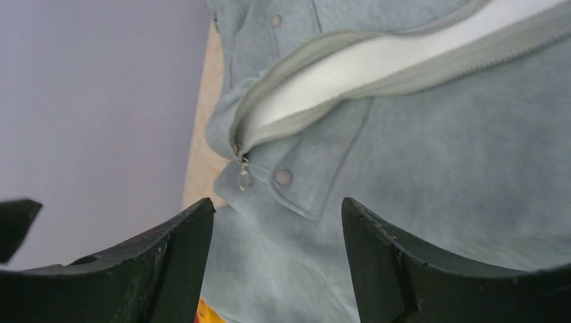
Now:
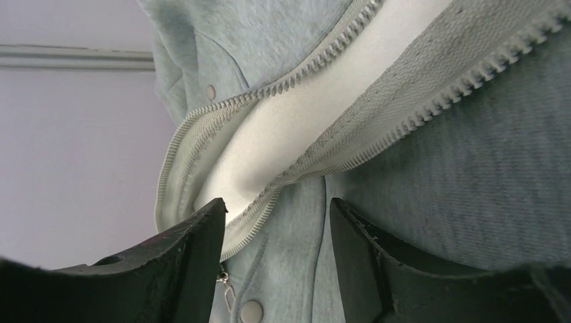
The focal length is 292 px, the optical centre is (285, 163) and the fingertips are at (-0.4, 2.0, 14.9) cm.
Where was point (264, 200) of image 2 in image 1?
[326, 106]
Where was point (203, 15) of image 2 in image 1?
out of view
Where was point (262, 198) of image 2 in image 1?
[325, 104]
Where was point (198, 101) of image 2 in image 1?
[257, 23]
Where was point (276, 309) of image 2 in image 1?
[304, 177]
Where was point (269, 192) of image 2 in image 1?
[332, 100]
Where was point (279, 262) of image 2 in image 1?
[315, 149]
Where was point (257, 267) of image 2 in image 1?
[292, 153]
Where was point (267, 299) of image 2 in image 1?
[297, 171]
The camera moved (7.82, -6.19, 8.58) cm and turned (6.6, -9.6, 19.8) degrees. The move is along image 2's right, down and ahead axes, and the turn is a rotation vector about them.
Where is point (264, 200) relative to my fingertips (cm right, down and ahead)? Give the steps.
In image 1: (326, 106)
Lens distortion: small
With the camera's turn undone = (326, 106) rotated by (-6.6, 9.6, -19.8) degrees = (359, 119)
Parallax in x = 359 - 264 = 95 px
Pixels from centre = 359 - 285 = 74 px
Depth = (focal length * move right - pixels from centre * move ahead) / parallax = (292 * 7.82 - 74 * 8.58) / 95 = (2283.44 - 634.92) / 95 = 1648.52 / 95 = 17.4 cm
Right of the camera = (x - centre x) * depth / focal length = (264 - 285) * 17.4 / 292 = -1.3 cm
Down from the camera = (y - centre y) * depth / focal length = (200 - 163) * 17.4 / 292 = 2.2 cm
Offset = (right, down, depth) - fingertips = (-1.3, 2.2, 17.4) - (-0.4, 2.0, 14.9) = (-0.9, 0.2, 2.5) cm
Between the fingers? no
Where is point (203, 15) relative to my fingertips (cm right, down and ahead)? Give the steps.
In image 1: out of view, so can't triangulate
Depth by eye ~ 25.9 cm
Right of the camera = (x - centre x) * depth / focal length = (203 - 285) * 25.9 / 292 = -7.3 cm
Down from the camera = (y - centre y) * depth / focal length = (15 - 163) * 25.9 / 292 = -13.1 cm
Offset = (right, down, depth) - fingertips = (-7.3, -13.1, 25.9) - (-0.4, 2.0, 14.9) = (-6.9, -15.1, 11.0) cm
Between the fingers? no
